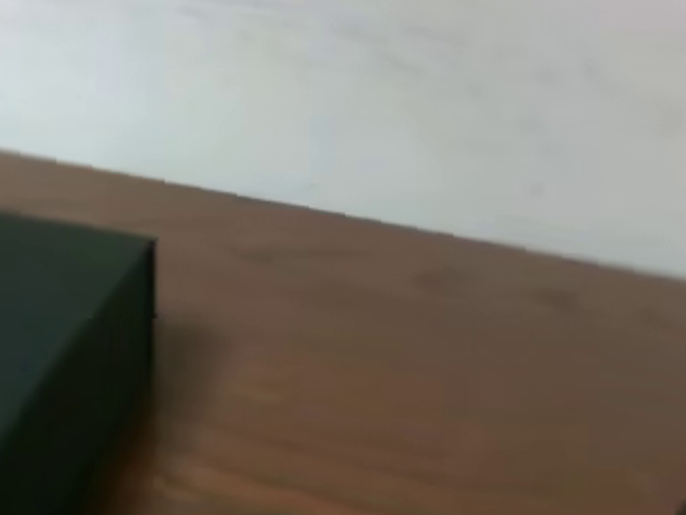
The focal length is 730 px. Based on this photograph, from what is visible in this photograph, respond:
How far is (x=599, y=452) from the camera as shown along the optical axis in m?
0.391

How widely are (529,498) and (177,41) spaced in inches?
18.05

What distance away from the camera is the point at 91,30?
62.6 cm

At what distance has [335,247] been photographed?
571 millimetres

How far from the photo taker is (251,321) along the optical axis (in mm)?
461

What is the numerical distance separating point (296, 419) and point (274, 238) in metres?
0.213

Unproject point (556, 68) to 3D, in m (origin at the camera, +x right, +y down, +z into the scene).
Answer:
(0.162, -0.143, 0.574)

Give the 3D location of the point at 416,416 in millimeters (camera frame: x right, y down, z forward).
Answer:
(40, 87, 399)

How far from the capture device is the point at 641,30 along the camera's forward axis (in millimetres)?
554

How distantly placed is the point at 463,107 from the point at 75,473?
41.9 centimetres

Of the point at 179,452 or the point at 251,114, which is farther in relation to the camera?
the point at 251,114

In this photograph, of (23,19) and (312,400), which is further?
(23,19)

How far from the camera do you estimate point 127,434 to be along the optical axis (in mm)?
354

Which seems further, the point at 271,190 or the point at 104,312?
the point at 271,190

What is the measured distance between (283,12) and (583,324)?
33.3 cm

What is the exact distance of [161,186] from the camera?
63.2cm

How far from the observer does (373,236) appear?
1.961 ft

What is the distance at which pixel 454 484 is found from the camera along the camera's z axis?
0.356 m

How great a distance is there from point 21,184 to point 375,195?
298 millimetres

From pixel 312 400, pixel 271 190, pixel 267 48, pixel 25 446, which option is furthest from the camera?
pixel 271 190

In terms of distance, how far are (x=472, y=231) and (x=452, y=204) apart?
30 millimetres

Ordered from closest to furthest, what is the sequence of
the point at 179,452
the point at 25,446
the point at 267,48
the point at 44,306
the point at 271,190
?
the point at 25,446 < the point at 44,306 < the point at 179,452 < the point at 267,48 < the point at 271,190

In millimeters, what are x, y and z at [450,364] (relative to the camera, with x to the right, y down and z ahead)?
(64, 65, 447)
